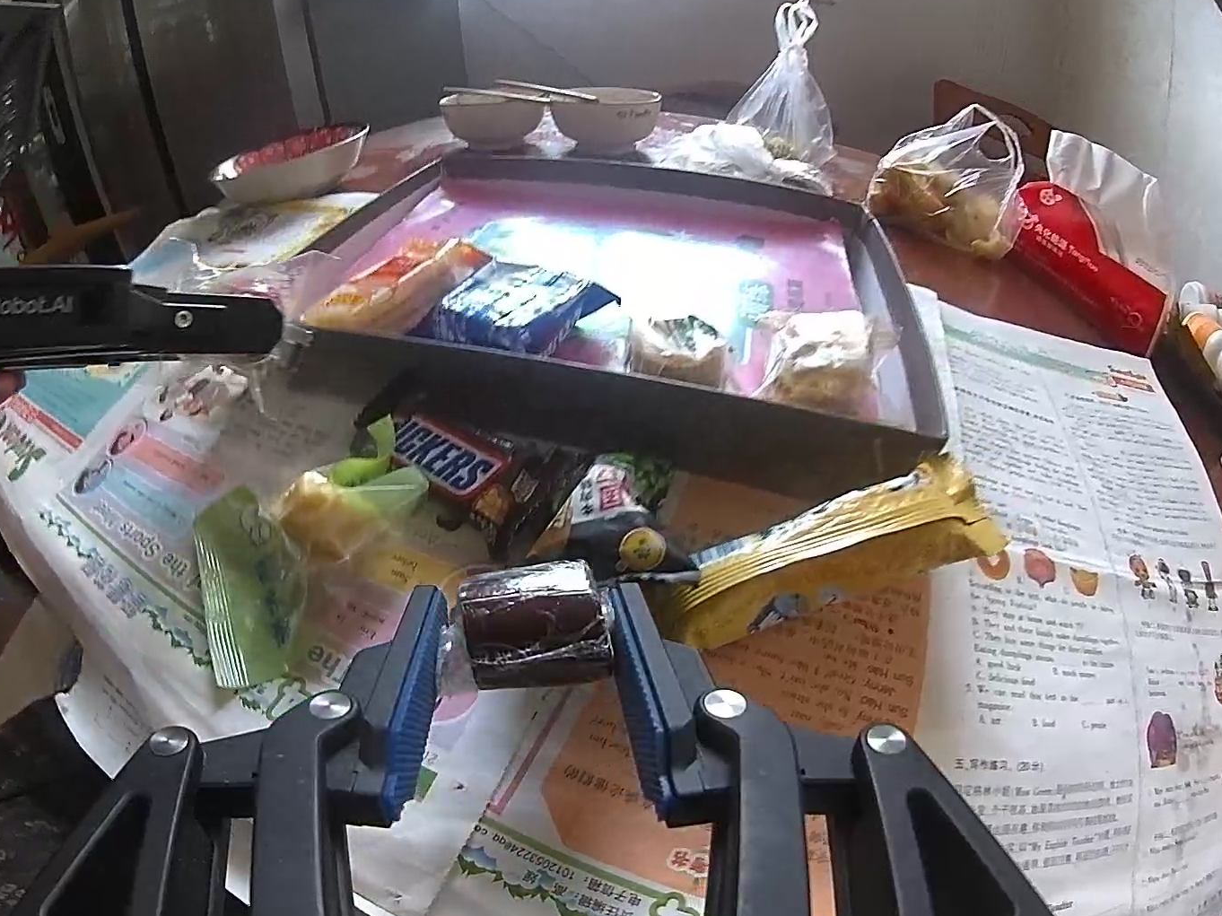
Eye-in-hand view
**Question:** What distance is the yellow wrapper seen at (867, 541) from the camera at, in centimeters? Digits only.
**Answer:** 12.3

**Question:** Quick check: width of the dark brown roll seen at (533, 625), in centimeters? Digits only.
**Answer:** 3.0

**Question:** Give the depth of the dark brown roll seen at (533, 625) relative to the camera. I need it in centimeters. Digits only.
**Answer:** 10.7

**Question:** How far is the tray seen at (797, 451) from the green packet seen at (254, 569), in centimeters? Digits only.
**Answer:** 18.8

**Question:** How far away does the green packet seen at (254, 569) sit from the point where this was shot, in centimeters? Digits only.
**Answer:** 17.3

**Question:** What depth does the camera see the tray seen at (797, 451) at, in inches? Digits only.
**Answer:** 6.5

